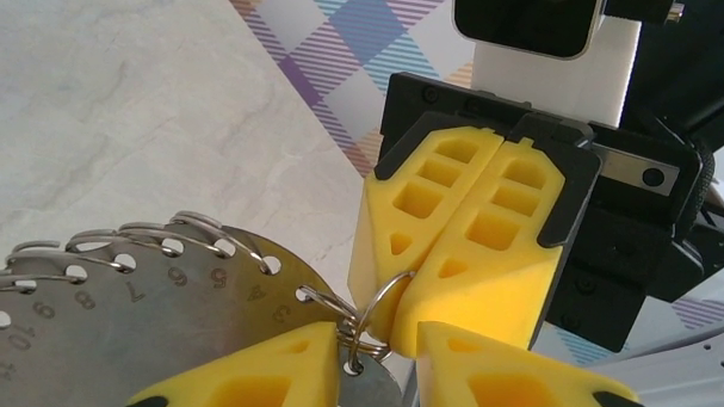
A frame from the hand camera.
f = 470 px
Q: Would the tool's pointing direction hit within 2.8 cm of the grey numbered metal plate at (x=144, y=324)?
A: No
